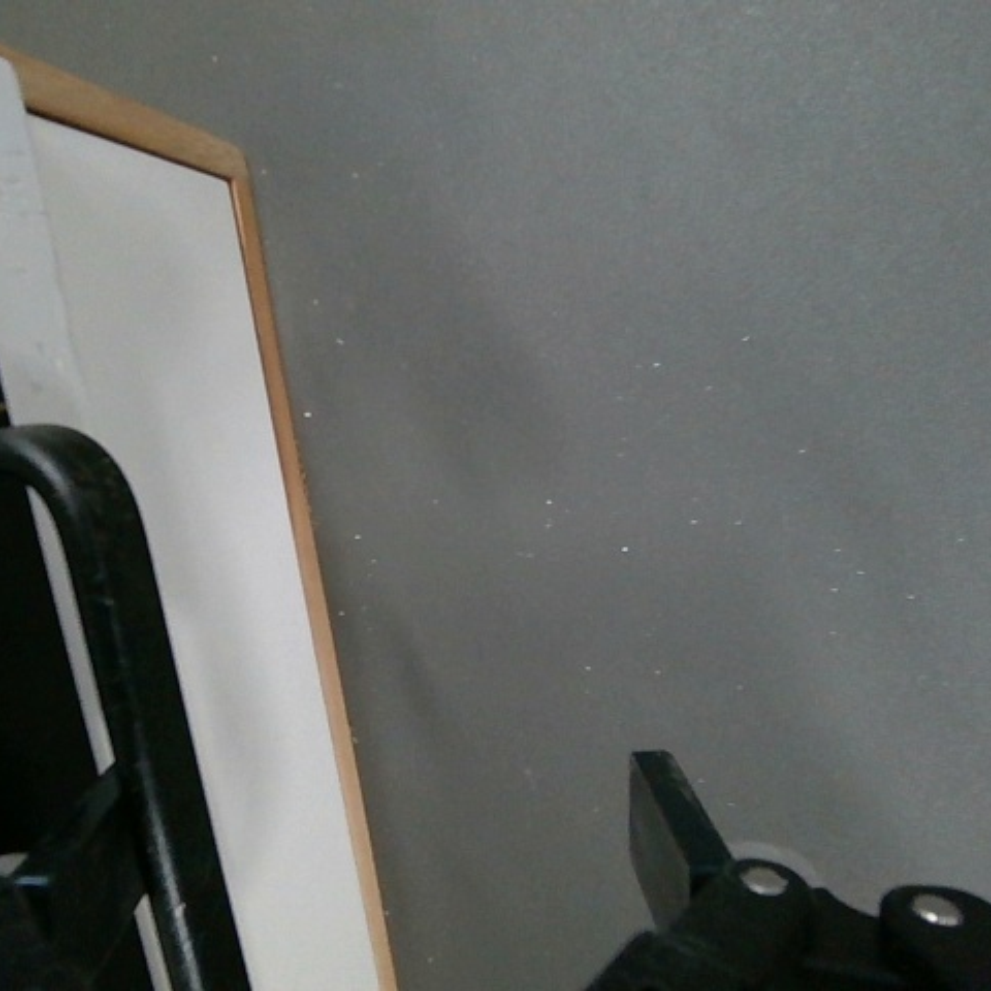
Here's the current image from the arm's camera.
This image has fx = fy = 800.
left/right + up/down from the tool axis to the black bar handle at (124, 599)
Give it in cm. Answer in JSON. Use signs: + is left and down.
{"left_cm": 3.9, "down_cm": -5.1}
